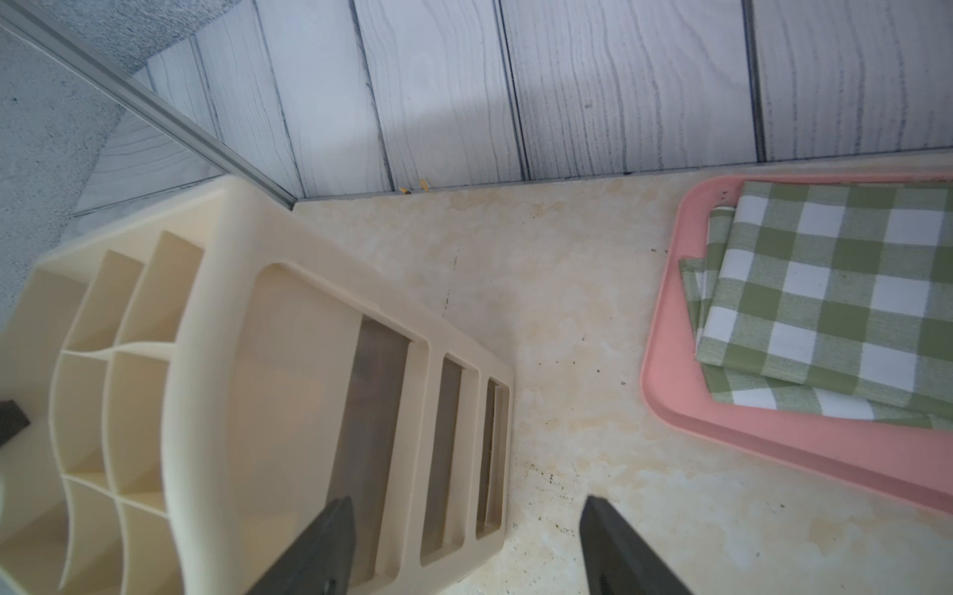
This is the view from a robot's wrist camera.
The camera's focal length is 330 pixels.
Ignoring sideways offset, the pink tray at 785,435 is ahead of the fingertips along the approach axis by 4.5 in.
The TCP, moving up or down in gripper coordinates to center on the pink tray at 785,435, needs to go 3.4 in down.
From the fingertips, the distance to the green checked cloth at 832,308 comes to 11.8 in.
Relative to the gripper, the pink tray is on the right.
